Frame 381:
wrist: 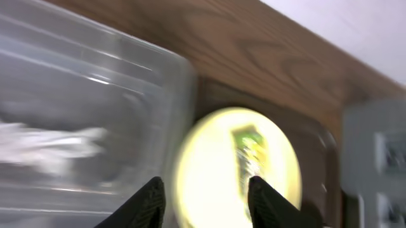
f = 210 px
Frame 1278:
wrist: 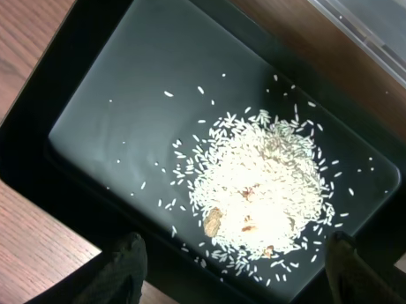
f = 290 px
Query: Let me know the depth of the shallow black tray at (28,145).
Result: It's 8.5 inches away.
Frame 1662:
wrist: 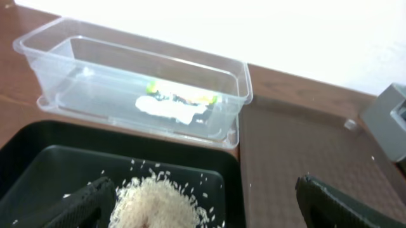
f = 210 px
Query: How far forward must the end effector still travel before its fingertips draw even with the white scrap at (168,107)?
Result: 8.1 inches.
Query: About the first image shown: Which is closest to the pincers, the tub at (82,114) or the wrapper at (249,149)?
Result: The nearer one: the tub.
